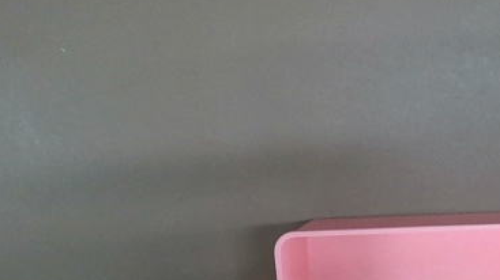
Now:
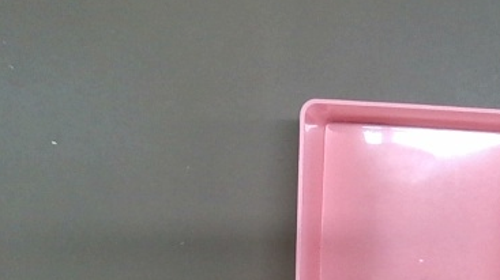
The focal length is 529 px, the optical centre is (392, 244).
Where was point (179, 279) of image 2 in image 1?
out of view
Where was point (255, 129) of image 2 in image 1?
[224, 241]
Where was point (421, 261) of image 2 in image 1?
out of view
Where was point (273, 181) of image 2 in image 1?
out of view
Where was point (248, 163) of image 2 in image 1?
out of view
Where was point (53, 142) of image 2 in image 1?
out of view
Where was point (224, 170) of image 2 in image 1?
out of view
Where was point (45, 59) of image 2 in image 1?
out of view
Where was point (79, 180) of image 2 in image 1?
out of view
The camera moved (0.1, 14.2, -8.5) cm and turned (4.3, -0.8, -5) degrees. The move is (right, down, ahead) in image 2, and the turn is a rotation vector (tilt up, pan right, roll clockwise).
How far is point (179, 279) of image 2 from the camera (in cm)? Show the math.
Match in image 1: out of view, so can't triangulate
Estimated depth ≈ 58.2 cm
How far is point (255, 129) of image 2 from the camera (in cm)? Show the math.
Match in image 1: (224, 241)
Lens distortion: small
Without the rotation = (224, 241) rotated by (-4.3, 0.8, 5) degrees = (231, 266)
Shift in y = 266 - 129 = 137 px
Pixels from centre = 266 - 244 = 22 px
Depth = (focal length · move down - pixels from centre · move ahead) / shift = (529 · 14.2 - 22 · (-8.5)) / 137 = (7511.8 - (-187)) / 137 = 7698.8 / 137 = 56.2 cm
